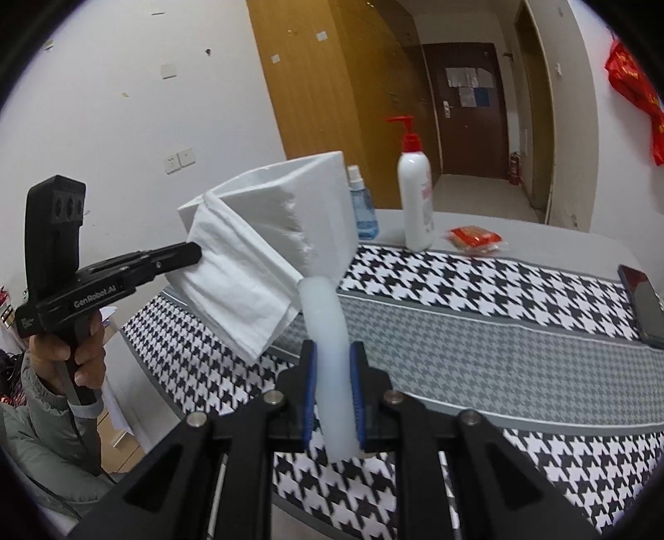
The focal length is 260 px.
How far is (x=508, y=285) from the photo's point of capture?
263 mm

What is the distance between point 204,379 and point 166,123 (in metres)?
1.250

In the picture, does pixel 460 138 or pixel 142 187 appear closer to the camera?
pixel 142 187

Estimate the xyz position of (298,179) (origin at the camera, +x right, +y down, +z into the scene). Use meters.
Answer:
(-0.033, -0.100, 0.230)

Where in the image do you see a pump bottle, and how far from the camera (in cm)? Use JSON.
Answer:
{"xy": [415, 200], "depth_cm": 31.9}

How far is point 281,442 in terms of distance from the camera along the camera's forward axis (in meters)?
0.064

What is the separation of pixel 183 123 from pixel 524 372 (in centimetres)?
148.0

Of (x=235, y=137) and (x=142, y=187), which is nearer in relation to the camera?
(x=142, y=187)

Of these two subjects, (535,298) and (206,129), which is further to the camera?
(206,129)

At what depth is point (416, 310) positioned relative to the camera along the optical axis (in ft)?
0.890

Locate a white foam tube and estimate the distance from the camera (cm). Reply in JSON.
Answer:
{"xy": [328, 332], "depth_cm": 12.4}

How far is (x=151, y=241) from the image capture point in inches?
37.49

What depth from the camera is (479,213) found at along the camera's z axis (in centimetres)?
208.2

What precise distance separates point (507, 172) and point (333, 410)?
12.929 ft

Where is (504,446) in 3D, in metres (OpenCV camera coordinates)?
(0.048, 0.046, 0.048)

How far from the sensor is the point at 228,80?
3.385 feet

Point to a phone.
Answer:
(643, 303)

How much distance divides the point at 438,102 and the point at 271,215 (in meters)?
3.757

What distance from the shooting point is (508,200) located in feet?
7.259

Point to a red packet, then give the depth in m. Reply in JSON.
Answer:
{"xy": [475, 239], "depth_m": 0.322}

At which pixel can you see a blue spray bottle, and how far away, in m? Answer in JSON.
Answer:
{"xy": [365, 208], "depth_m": 0.407}

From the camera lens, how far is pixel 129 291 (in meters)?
0.130
